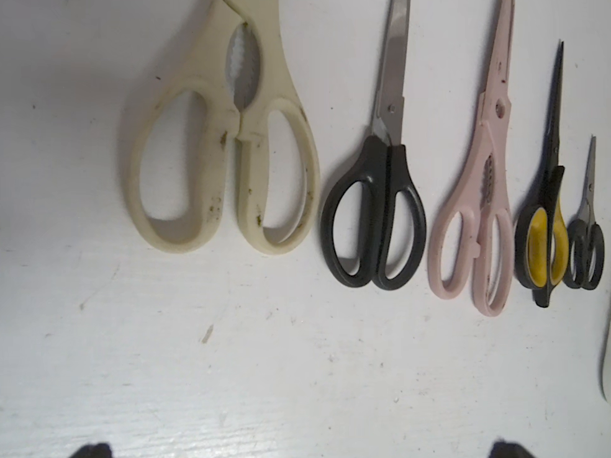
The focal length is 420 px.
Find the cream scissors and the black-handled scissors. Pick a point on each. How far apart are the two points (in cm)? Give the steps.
Cream scissors: pixel (244, 3), depth ≈ 17.0 cm
Black-handled scissors: pixel (584, 272), depth ≈ 33.8 cm
Offset across the image ≈ 27.9 cm
Depth offset = 33.8 − 17.0 = 16.8 cm
Distance = √(offset across the image² + depth offset²) = √(27.9² + 16.8²) = 32.6 cm
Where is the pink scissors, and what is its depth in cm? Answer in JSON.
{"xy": [477, 199], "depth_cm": 26.0}
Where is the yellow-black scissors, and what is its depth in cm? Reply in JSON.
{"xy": [543, 243], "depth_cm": 29.6}
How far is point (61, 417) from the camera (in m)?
0.154
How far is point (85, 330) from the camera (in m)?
0.157
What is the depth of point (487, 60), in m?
0.269
